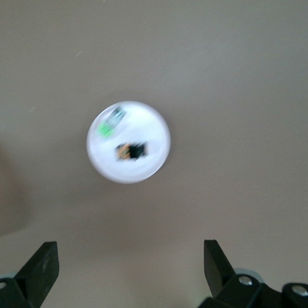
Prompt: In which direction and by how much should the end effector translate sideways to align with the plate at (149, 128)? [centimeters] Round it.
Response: 2 centimeters right

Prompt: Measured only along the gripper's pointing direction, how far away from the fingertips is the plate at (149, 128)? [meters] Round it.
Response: Roughly 0.42 meters

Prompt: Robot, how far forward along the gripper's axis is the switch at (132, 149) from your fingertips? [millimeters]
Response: Roughly 424 millimeters

